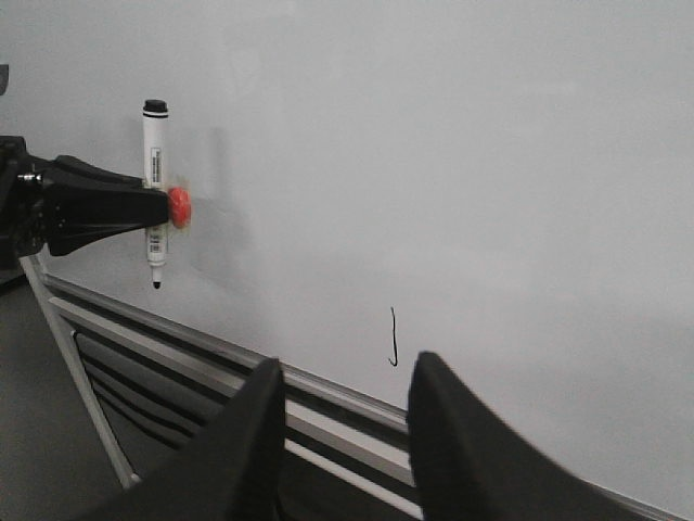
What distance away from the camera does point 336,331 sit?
400mm

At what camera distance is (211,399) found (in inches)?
23.42

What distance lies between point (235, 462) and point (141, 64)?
402mm

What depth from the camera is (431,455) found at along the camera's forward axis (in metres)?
0.101

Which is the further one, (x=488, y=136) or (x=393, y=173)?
(x=393, y=173)

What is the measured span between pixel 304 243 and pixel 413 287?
0.092 metres

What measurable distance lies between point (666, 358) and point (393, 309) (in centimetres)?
15.7

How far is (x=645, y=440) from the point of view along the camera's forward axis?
282 mm

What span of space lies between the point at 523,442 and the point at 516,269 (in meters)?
0.217

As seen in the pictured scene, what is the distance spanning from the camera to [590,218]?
0.251 m

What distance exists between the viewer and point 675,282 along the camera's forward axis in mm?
240

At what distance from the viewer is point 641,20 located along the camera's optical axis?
0.683 ft

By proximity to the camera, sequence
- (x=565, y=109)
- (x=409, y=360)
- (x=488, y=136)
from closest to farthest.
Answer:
(x=565, y=109), (x=488, y=136), (x=409, y=360)

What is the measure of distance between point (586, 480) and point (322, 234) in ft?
0.726

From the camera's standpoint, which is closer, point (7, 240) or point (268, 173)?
point (7, 240)

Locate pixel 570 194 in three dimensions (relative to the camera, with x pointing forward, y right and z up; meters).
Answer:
(0.252, 0.104, 0.026)

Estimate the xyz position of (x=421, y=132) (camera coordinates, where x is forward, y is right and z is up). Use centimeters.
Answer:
(28.6, 3.8, 6.3)

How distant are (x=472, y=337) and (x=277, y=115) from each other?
0.613 feet

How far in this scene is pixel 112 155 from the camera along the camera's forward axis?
495 millimetres

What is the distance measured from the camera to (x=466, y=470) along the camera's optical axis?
0.251ft

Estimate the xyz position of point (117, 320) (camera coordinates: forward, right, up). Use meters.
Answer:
(0.684, -0.299, -0.091)

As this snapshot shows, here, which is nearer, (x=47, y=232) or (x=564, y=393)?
(x=564, y=393)

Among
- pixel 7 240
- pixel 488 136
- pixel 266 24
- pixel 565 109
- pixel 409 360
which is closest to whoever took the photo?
pixel 565 109
